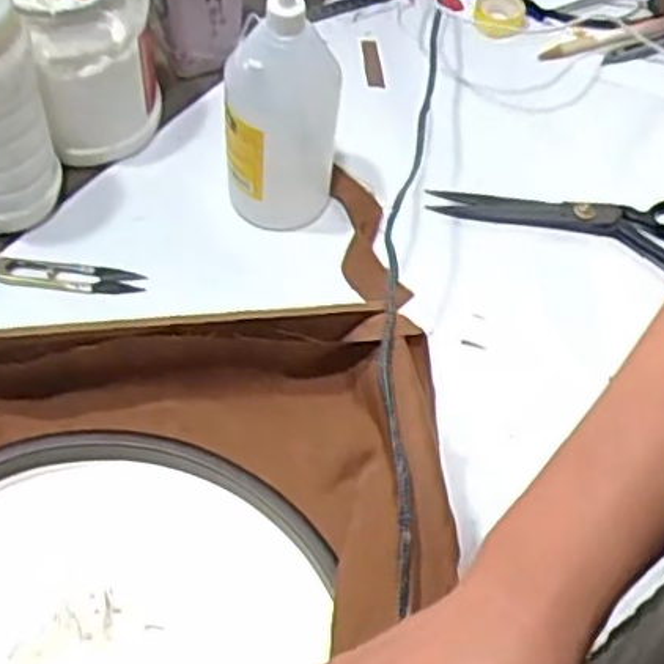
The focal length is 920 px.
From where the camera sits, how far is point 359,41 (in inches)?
34.11

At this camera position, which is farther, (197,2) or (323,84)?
(197,2)

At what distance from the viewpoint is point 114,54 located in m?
0.646

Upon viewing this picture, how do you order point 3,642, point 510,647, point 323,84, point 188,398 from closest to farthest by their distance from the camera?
point 510,647 → point 3,642 → point 188,398 → point 323,84

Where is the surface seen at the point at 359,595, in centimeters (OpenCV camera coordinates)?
(1.3, 12.9, 45.7)

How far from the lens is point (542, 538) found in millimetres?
336

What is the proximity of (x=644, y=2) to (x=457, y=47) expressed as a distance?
0.234 metres

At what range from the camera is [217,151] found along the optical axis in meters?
0.734

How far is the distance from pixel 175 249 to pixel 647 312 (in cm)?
35.9

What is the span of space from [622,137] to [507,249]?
0.665 feet

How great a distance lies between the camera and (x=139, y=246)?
701mm

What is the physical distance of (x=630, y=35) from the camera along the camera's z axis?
2.973 ft

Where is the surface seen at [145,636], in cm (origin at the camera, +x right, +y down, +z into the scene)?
(-9.4, 15.3, 46.6)

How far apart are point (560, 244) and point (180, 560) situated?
40.5 centimetres

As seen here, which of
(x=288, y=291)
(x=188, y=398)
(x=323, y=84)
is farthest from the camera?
(x=288, y=291)

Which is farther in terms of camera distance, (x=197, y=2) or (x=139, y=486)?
(x=197, y=2)

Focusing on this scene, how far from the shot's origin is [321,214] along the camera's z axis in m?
0.722

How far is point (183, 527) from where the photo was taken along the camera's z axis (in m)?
0.483

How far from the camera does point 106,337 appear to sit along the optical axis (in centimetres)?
47.2

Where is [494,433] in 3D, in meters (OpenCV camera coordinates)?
(0.108, 0.067, 0.615)

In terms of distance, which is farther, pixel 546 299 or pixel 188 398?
pixel 546 299

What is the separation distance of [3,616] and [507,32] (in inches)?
27.96

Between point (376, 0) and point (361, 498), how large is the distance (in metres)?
0.613
